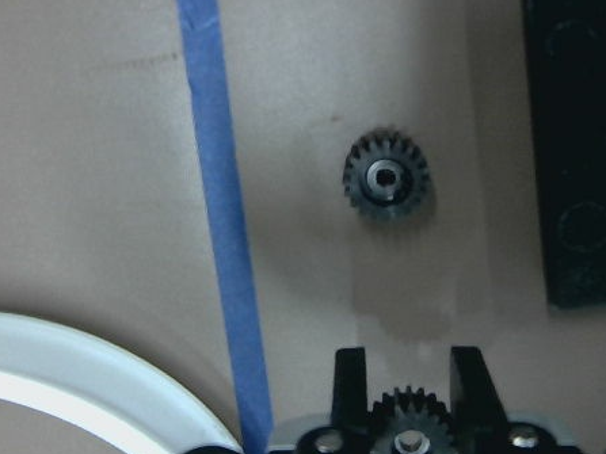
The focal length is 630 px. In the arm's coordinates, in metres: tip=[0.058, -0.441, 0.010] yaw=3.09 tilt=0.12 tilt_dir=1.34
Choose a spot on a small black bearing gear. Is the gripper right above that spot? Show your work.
Small black bearing gear: pixel (407, 439)
Spot straight below the gripper: (407, 386)
Gap right in the picture ≈ -0.001 m
Gap up in the picture ≈ -0.008 m
Picture right, in the arm's axes = (cos(yaw), sin(yaw)) = (cos(3.09), sin(3.09)) = (-0.999, 0.052)
Picture up, in the arm's axes = (-sin(yaw), cos(yaw)) = (-0.052, -0.999)
Move = gap right × picture right + gap up × picture up = -0.001 × (-0.999, 0.052) + (-0.008) × (-0.052, -0.999) = (0.001, 0.008) m
Goal = tip + move = (0.058, -0.441) + (0.001, 0.008) = (0.059, -0.433) m
Length of the move = √(0.001² + 0.008²) = 0.008 m
Lined up (within 0.02 m)? 0.008 < 0.02, so yes
